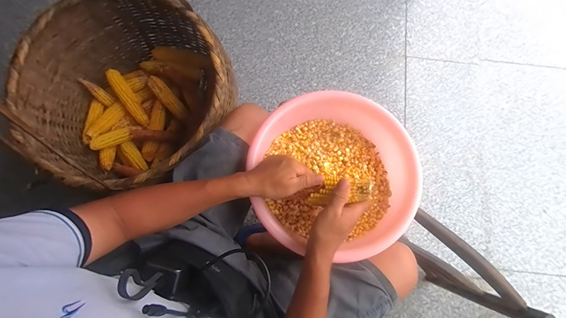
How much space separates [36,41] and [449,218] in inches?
52.07

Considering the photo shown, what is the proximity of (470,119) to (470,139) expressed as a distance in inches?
3.22

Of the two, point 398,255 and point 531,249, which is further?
point 531,249

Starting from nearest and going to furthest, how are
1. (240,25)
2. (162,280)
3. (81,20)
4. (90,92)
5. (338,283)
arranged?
(162,280) < (338,283) < (81,20) < (90,92) < (240,25)

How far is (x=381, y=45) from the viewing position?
105.2cm

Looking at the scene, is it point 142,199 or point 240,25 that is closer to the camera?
point 142,199

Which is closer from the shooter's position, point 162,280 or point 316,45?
point 162,280

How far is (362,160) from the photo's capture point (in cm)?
56.0

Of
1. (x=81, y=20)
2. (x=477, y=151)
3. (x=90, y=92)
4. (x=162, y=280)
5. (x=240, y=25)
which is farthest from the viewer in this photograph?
(x=240, y=25)

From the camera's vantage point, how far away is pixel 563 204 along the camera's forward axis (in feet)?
3.067

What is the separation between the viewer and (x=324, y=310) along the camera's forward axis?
38.7 centimetres

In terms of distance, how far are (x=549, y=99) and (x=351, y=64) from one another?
2.501 feet

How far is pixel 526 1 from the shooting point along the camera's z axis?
1126 millimetres

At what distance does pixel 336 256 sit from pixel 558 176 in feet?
3.368

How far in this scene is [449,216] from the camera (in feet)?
3.003

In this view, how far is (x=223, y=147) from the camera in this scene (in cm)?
52.9

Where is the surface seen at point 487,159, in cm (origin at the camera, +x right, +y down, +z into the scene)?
(74.5, 0.1, 96.5)

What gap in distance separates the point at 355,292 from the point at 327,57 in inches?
33.74

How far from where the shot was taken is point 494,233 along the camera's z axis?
912 millimetres

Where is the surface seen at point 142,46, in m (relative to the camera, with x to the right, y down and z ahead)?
(-0.459, -0.365, 0.863)

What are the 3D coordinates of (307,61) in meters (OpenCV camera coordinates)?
(0.098, -0.386, 1.045)

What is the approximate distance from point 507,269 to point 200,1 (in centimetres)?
150.9

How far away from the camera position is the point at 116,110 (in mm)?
820
